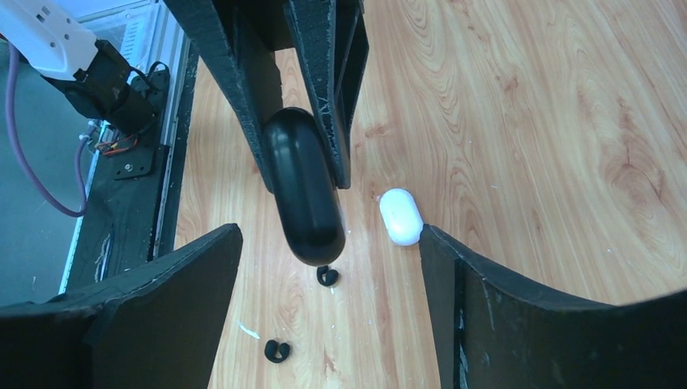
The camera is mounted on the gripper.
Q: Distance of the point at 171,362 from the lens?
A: approximately 89 millimetres
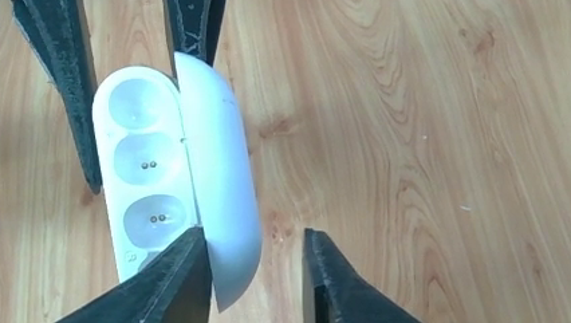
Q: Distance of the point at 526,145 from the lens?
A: approximately 427 millimetres
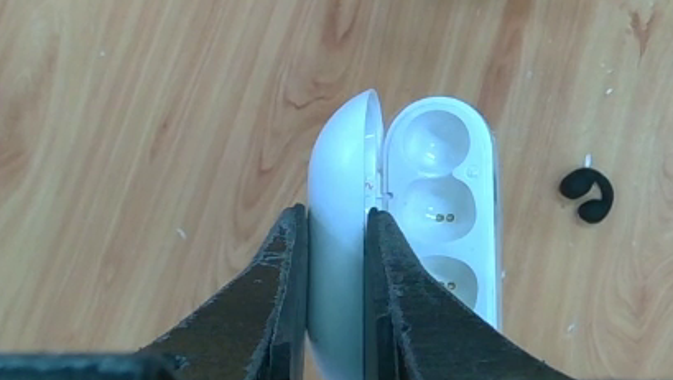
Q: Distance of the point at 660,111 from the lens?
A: approximately 349 millimetres
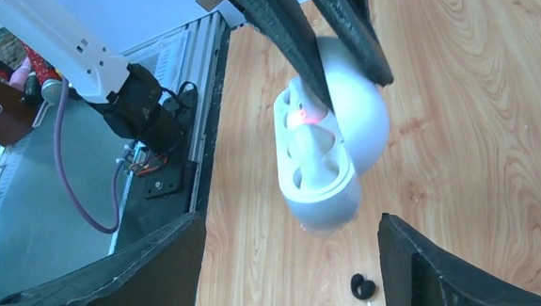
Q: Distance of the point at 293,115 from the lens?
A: approximately 141 millimetres
